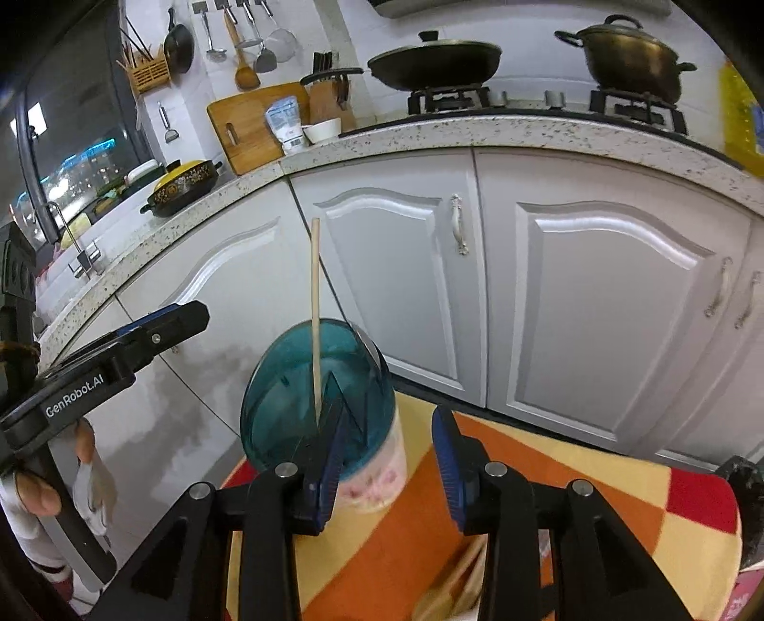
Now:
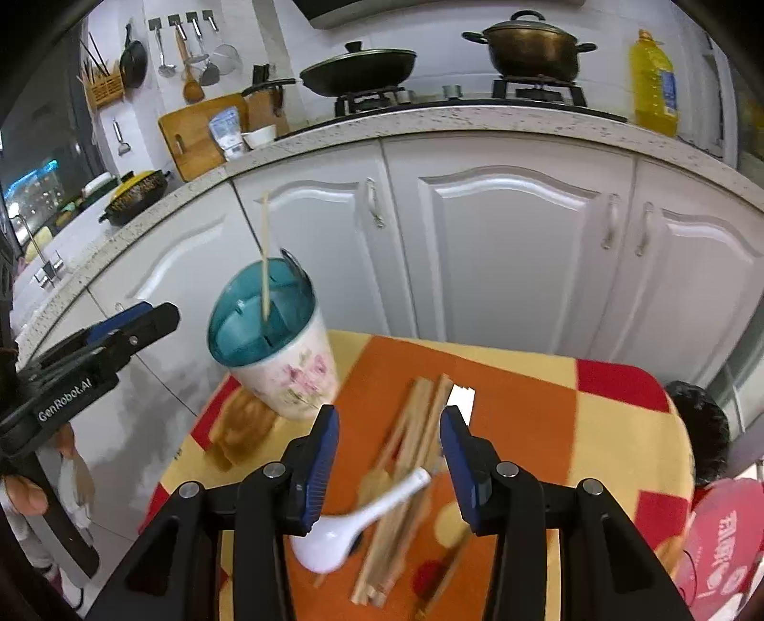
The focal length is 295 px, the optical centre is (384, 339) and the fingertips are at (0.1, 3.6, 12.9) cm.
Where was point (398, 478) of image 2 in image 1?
[463, 602]
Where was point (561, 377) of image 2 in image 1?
[652, 493]
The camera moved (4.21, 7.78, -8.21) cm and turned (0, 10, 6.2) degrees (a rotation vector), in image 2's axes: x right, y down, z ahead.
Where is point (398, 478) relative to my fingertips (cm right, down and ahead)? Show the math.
In image 1: (463, 602)
Lens distortion: too large to triangulate
Estimated depth ≈ 24.6 cm
Right of the camera ≈ 1.3 cm
Down from the camera ≈ 12.6 cm
From the fingertips = (right, down, depth) - fingertips = (1.3, 12.6, 24.6) - (0.1, 3.6, 12.9) = (1.2, 9.0, 11.7) cm
Would closing now pinch that exact spot? no
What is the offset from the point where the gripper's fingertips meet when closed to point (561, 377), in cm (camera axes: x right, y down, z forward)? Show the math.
In image 1: (652, 493)
Lens distortion: too large to triangulate
Estimated depth ≈ 28.3 cm
Right of the camera ≈ 19.6 cm
Down from the camera ≈ 4.2 cm
From the fingertips = (right, down, depth) - fingertips = (19.6, 4.2, 28.3) - (0.1, 3.6, 12.9) = (19.5, 0.6, 15.4) cm
Would closing now pinch that exact spot? no
